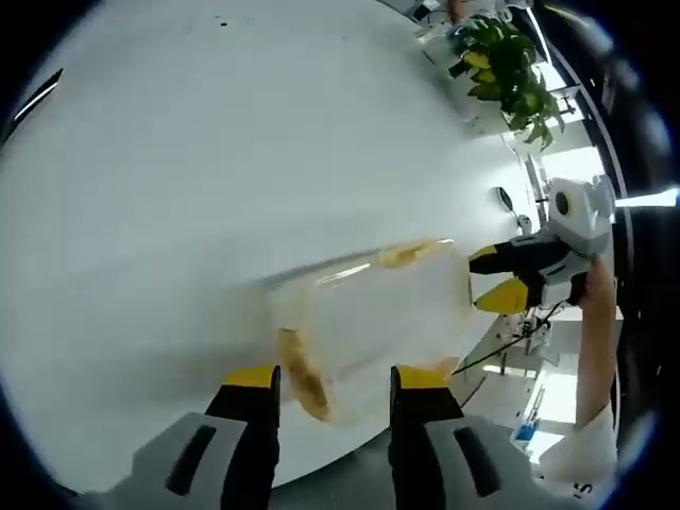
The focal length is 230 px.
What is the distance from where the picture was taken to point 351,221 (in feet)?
0.70

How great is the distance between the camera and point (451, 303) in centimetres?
29.8

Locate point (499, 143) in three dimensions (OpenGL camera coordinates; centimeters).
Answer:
(62.7, 45.7, -60.4)

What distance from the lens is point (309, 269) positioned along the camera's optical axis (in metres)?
0.19

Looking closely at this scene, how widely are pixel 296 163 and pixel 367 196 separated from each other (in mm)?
80

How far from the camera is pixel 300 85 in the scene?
19.3cm

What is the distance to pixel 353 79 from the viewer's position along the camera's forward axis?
9.23 inches

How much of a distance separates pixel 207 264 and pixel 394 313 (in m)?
0.19

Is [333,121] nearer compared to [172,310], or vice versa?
[172,310]

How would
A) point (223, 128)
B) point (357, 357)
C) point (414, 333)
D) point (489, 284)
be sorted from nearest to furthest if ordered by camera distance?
point (223, 128)
point (357, 357)
point (414, 333)
point (489, 284)

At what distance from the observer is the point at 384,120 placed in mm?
254

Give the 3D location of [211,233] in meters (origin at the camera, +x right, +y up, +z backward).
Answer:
(-0.093, 0.022, -0.149)

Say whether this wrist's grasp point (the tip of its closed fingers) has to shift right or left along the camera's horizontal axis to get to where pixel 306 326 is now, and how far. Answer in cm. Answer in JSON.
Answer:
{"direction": "left", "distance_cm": 2.3}

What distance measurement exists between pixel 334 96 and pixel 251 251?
8.13 inches

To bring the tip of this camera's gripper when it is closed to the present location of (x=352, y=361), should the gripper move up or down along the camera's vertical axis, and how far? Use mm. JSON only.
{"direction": "down", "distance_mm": 46}

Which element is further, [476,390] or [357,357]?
[476,390]

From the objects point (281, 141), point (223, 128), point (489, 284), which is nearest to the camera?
point (223, 128)

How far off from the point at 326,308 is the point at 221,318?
9.0cm

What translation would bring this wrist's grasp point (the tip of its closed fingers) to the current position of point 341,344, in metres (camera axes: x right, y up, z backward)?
(0.007, -0.026, -0.076)

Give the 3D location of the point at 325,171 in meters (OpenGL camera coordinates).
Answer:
(-0.011, 0.087, -0.203)

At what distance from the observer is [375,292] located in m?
0.22

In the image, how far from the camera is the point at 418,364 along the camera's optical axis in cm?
25.6

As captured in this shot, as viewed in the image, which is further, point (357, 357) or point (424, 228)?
point (424, 228)

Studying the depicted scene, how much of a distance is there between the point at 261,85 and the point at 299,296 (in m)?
0.22

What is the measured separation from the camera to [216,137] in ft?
0.49

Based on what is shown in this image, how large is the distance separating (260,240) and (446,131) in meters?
0.41

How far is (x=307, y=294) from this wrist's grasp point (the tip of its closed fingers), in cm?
7.0
